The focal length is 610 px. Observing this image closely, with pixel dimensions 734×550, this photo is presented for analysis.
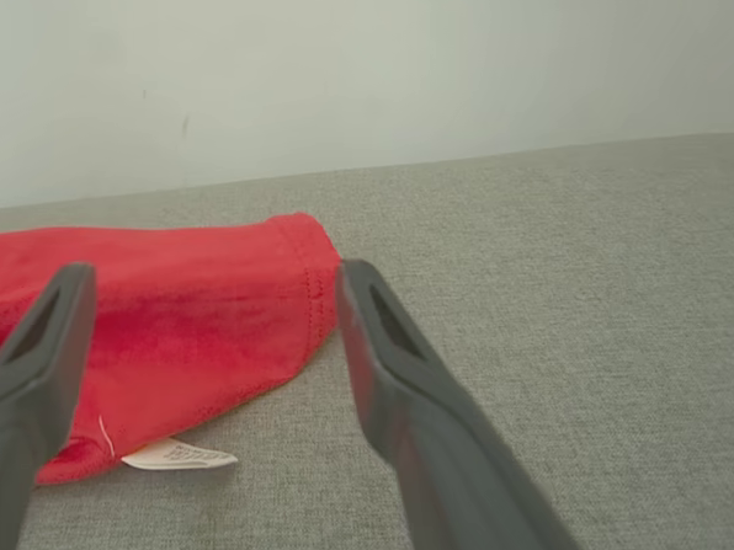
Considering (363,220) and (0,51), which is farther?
(0,51)

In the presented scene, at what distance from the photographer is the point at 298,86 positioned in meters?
0.553

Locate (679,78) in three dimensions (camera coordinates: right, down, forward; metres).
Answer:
(0.270, -0.174, 0.585)

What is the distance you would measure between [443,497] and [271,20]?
52.1 centimetres

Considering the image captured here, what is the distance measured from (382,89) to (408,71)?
2.6cm

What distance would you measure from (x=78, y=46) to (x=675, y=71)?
0.534 metres

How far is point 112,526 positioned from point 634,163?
376 millimetres

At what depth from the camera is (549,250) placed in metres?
0.325

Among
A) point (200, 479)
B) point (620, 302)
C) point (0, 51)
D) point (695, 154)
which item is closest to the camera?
point (200, 479)

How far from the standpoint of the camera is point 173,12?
0.508 m

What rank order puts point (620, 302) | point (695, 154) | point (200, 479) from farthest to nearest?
1. point (695, 154)
2. point (620, 302)
3. point (200, 479)

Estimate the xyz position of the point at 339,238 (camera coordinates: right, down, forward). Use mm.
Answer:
(-16, -21, 343)

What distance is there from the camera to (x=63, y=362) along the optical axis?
0.276 ft

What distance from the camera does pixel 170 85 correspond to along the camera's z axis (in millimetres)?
539

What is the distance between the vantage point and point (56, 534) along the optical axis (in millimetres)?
190

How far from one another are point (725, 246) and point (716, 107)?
0.337 meters

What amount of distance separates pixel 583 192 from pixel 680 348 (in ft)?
0.469

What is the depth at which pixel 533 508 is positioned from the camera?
72 millimetres

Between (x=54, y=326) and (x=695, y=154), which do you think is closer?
(x=54, y=326)

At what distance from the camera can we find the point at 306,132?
1.885 feet

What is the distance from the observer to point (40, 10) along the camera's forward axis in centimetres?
49.2

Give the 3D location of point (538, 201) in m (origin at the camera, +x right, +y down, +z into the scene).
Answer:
(0.097, -0.043, 0.373)
